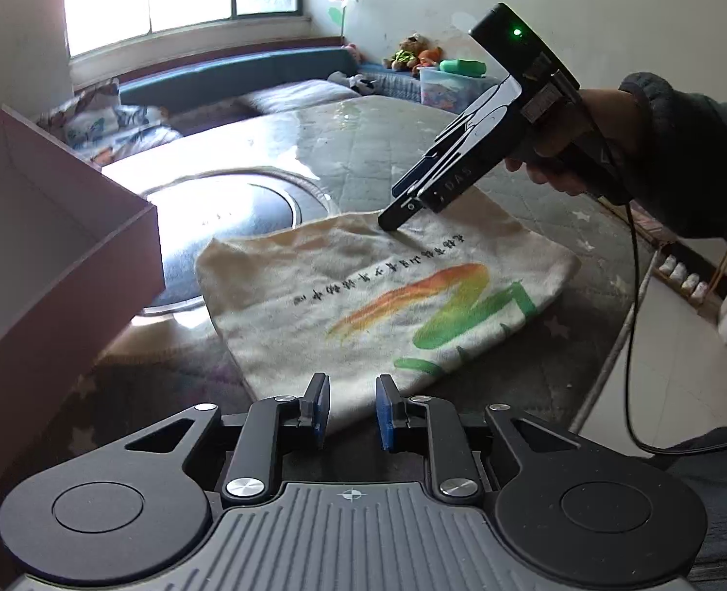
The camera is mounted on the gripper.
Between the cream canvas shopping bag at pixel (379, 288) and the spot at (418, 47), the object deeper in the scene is the spot at (418, 47).
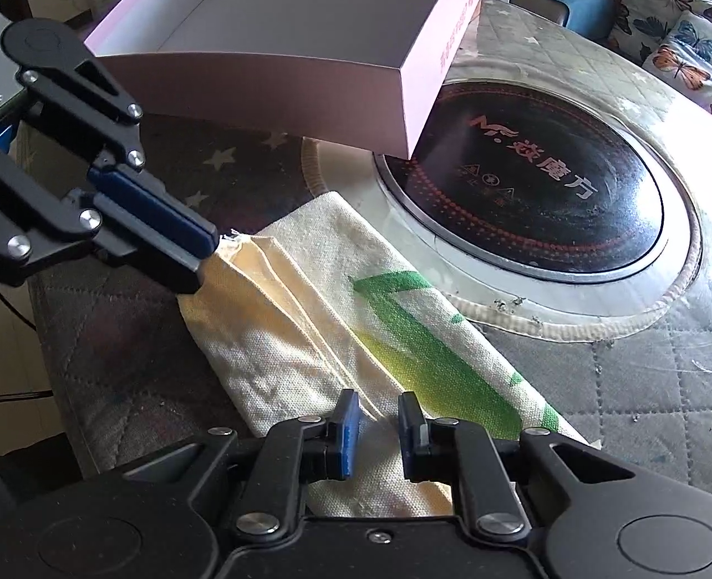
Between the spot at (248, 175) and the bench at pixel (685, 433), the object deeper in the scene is the spot at (248, 175).
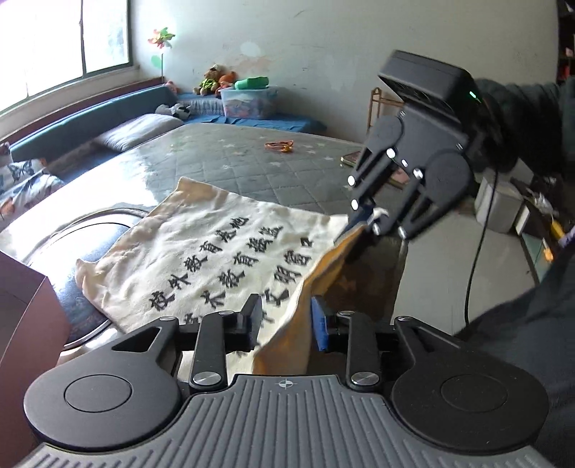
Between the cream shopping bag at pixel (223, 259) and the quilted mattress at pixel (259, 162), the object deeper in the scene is the quilted mattress.
